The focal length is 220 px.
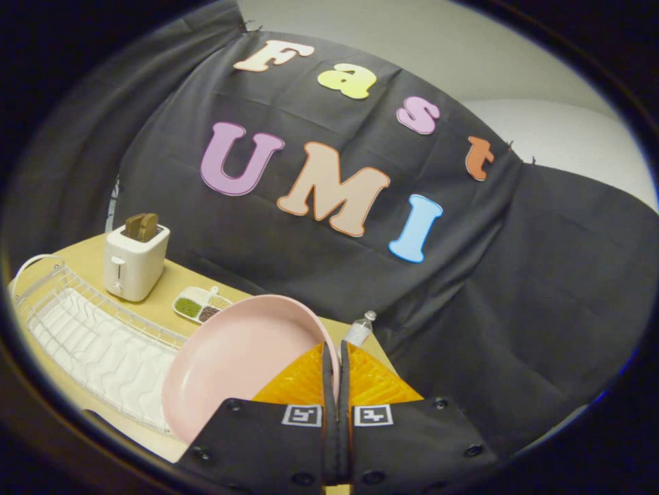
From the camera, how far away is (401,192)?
85.9 centimetres

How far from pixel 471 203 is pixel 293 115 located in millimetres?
913

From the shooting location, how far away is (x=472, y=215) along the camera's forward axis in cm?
90.9

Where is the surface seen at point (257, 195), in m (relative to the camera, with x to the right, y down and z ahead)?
(-0.268, -0.221, 0.783)

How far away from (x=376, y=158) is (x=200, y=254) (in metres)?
0.821

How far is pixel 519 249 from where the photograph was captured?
0.785 metres

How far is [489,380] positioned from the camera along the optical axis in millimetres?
598

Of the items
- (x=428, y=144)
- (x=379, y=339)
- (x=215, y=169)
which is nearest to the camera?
(x=215, y=169)

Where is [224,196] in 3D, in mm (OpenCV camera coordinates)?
(-397, -220, 764)

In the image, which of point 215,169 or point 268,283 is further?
point 268,283

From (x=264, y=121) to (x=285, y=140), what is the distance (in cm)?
13.4

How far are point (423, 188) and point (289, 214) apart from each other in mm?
570

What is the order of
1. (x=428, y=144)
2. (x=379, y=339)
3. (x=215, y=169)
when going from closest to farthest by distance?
(x=215, y=169), (x=428, y=144), (x=379, y=339)

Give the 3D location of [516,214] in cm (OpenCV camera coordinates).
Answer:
(98.0, -21.3, 86.9)

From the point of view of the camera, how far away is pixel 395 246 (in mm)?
894

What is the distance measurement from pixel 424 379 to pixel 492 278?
0.678 metres

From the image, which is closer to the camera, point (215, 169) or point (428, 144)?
point (215, 169)

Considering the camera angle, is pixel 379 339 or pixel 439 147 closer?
pixel 439 147

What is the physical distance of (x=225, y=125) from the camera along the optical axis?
0.689 meters

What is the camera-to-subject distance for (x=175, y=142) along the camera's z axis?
0.664m

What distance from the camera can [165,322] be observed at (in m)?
0.426

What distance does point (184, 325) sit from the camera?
0.457 meters

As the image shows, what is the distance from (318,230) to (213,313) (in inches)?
19.66
